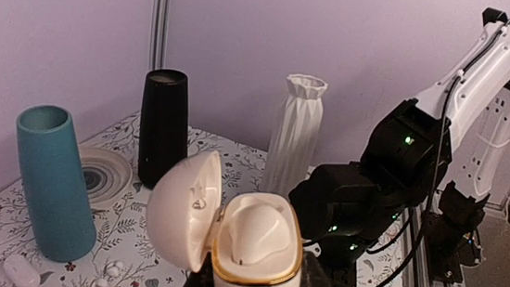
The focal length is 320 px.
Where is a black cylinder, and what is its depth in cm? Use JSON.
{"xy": [164, 107], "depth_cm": 49.9}
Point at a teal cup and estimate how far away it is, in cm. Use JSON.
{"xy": [56, 192], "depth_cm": 31.9}
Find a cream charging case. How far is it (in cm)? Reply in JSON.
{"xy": [251, 237], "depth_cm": 7.1}
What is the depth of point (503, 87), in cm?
35.5
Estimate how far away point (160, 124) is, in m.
0.51
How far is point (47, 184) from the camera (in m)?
0.31
